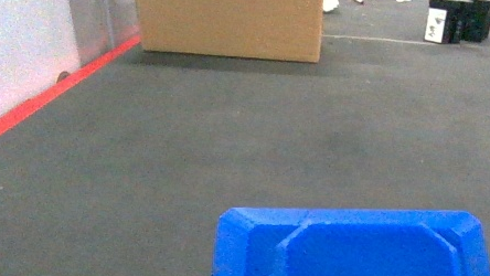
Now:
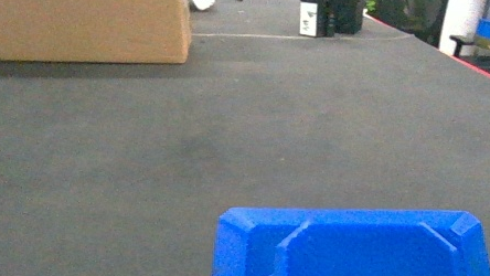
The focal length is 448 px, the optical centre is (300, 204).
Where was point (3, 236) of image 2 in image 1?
[188, 203]
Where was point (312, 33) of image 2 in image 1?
[438, 39]
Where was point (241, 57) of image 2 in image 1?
[370, 60]
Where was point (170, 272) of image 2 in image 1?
hidden
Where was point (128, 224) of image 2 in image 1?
[289, 205]
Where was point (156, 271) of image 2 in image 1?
hidden
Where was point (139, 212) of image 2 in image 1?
[297, 195]
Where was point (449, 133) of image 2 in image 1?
out of view
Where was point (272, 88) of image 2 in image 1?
[403, 92]
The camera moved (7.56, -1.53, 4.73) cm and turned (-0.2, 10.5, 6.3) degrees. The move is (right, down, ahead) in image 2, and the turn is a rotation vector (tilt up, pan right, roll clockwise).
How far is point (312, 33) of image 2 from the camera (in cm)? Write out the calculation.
Same point in image 1: (438, 39)
Lens distortion: small
Without the rotation = (438, 39) rotated by (0.2, -10.5, -6.3) degrees = (334, 34)
Shift in x = 334 - 312 = 22 px
Pixels from centre = 334 - 300 = 34 px
Depth = (focal length · move right - pixels from centre · move ahead) / shift = (448 · 7.56 - 34 · 4.73) / 22 = (3386.88 - 160.82) / 22 = 3226.06 / 22 = 146.6 cm
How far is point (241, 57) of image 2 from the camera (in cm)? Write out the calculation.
Same point in image 1: (370, 60)
Lens distortion: small
Without the rotation = (370, 60) rotated by (0.2, -10.5, -6.3) degrees = (271, 57)
Shift in x = 271 - 241 = 30 px
Pixels from centre = 271 - 300 = -29 px
Depth = (focal length · move right - pixels from centre · move ahead) / shift = (448 · 7.56 - (-29) · 4.73) / 30 = (3386.88 - (-137.17)) / 30 = 3524.05 / 30 = 117.5 cm
